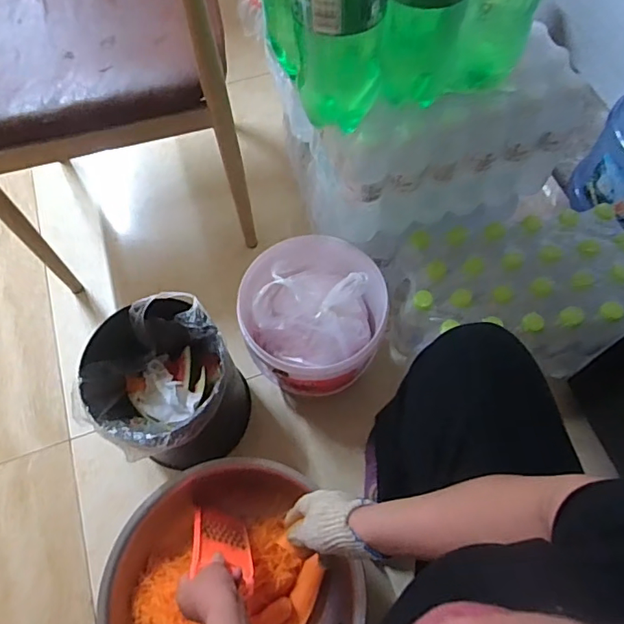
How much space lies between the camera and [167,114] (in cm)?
77.7

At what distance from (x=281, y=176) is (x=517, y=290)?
664 millimetres

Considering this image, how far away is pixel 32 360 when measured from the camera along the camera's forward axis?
1020 mm

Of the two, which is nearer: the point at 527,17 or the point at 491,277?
the point at 527,17

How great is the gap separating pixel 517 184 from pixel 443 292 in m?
0.218

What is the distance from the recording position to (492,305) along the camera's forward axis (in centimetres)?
81.3

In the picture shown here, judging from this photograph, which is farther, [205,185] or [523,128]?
[205,185]

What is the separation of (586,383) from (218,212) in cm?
82.4

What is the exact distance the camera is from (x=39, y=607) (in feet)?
2.697

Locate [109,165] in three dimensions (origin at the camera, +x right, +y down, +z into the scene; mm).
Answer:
(-483, -350, 1228)

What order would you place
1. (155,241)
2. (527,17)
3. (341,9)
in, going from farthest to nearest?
(155,241), (527,17), (341,9)

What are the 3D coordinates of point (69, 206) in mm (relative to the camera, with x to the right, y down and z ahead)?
(-554, -241, 1173)

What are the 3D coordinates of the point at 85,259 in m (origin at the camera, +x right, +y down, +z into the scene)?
(-0.492, -0.115, 1.116)

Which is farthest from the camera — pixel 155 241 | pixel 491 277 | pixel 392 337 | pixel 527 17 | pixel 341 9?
pixel 155 241

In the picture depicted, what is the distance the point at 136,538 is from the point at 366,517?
1.446 feet

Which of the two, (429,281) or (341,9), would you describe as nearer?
(341,9)

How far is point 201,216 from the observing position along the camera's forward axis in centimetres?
117.0

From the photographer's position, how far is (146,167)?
48.83 inches

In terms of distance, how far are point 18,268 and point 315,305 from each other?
72.0 centimetres

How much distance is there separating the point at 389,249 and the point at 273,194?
1.620 ft

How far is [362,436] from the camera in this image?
969 millimetres

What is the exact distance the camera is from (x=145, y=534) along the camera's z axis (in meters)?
0.807

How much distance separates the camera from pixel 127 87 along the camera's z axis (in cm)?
73.8
